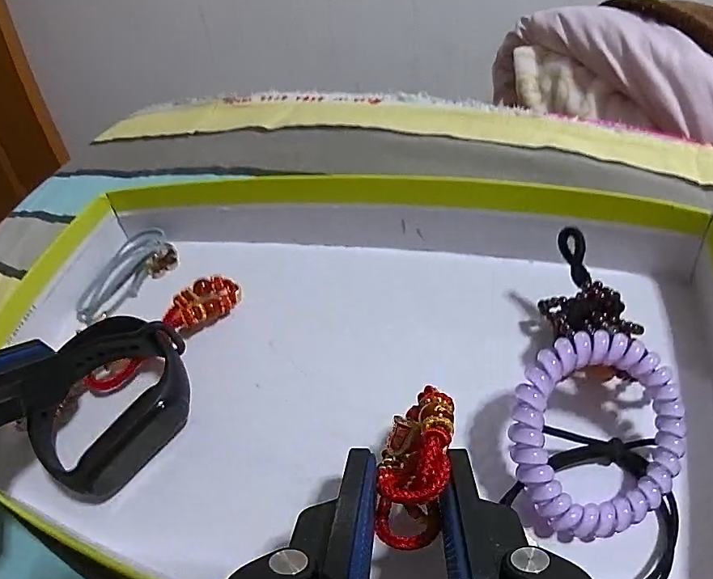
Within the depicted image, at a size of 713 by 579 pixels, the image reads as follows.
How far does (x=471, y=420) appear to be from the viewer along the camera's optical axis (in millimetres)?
143

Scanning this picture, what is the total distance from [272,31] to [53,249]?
105.8 centimetres

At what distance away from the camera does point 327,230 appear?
0.209 meters

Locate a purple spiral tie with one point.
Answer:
(598, 437)

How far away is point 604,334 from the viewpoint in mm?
119

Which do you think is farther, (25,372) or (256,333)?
(256,333)

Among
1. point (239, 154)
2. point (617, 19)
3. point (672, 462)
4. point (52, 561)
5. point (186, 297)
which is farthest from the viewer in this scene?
point (617, 19)

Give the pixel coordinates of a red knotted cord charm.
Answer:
(420, 437)

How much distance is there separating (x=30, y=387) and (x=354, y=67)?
3.863ft

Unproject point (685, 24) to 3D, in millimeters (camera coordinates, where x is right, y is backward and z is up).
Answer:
(333, -386, 294)

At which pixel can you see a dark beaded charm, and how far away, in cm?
(586, 308), 13.7 cm

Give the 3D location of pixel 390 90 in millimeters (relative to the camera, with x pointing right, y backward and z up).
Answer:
(78, -1205, 510)

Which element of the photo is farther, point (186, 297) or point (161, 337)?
point (186, 297)

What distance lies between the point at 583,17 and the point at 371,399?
50.7cm

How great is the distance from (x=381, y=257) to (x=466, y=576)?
14.5 cm

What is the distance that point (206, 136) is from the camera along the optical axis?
335 millimetres

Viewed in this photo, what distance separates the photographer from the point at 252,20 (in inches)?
41.38

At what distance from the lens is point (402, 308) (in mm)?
181

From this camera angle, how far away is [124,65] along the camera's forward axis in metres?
1.084

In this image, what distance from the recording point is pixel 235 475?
0.144 meters
